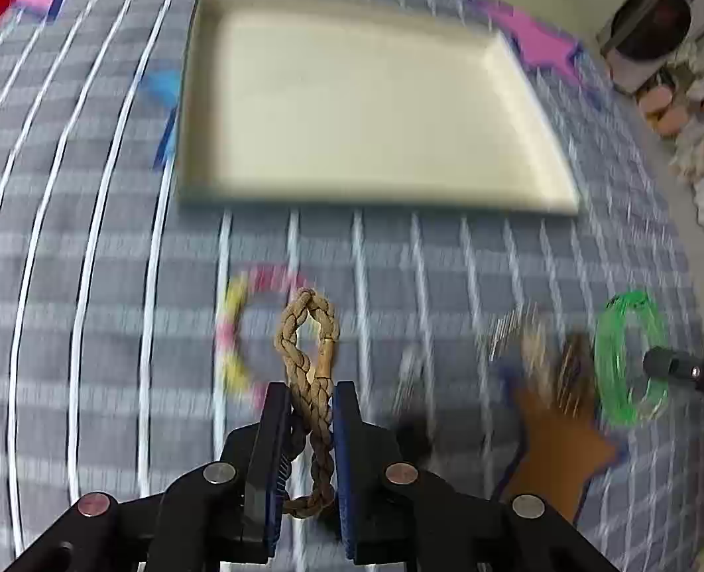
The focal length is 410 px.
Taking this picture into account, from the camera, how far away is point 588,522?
0.234 meters

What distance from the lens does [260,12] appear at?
282 millimetres

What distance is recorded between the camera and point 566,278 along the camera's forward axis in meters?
0.291

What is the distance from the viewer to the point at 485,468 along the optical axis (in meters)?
0.225

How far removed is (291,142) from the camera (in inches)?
9.92

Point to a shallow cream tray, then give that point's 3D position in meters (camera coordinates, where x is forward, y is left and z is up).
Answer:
(374, 109), at (0.283, -0.019, 0.131)

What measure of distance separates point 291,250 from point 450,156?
0.475 feet

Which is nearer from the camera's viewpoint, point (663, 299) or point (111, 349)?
point (111, 349)

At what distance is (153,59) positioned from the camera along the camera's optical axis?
25.0 centimetres

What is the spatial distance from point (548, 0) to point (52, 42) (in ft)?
2.788

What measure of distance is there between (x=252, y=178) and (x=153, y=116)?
0.088 meters

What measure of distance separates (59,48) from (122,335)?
258 mm

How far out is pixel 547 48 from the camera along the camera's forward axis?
42.2cm

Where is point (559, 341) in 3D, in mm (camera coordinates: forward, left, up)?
(271, -153, -40)

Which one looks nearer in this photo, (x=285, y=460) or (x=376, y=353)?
(x=285, y=460)

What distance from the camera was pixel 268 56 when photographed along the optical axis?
27.4cm

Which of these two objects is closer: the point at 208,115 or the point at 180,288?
the point at 180,288

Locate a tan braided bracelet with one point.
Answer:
[308,327]

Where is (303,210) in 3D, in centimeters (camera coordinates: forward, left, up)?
(24.2, 2.9, 4.5)
